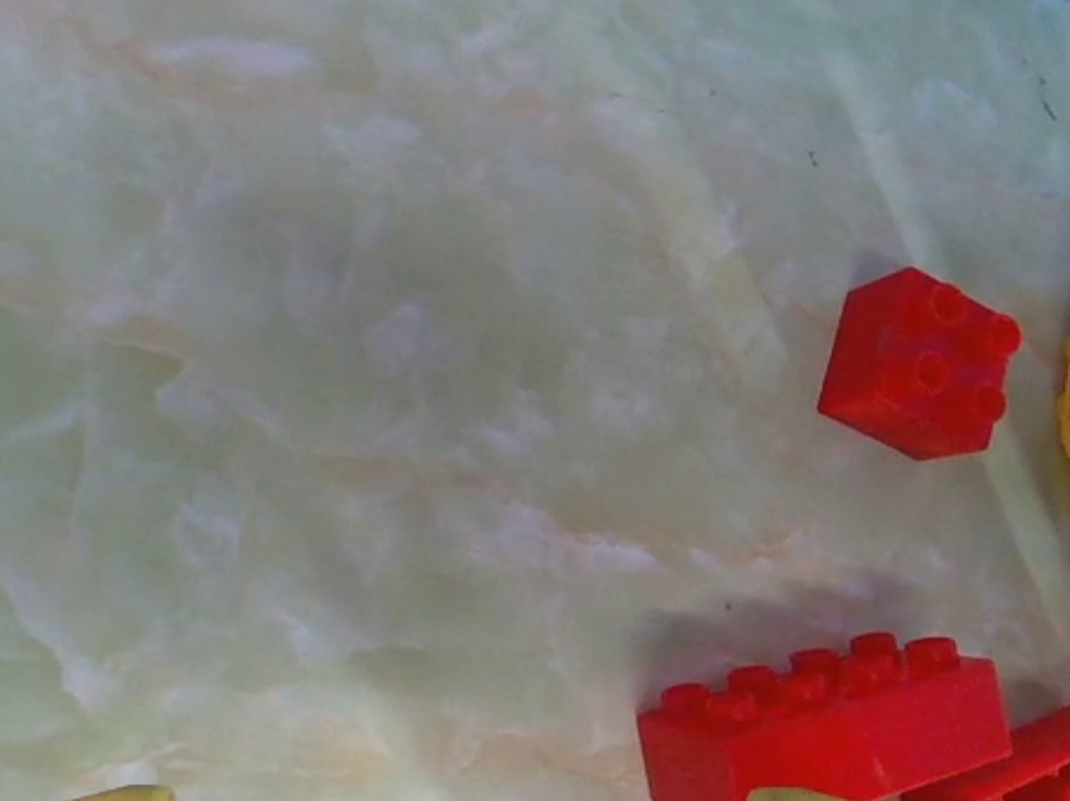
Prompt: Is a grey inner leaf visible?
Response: no

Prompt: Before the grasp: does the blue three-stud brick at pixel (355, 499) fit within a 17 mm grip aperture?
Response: This photo doesn't show any blue three-stud brick.

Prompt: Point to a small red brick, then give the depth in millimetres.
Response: (916, 360), 190 mm

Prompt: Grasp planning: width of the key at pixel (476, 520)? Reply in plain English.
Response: I can't spot any key.

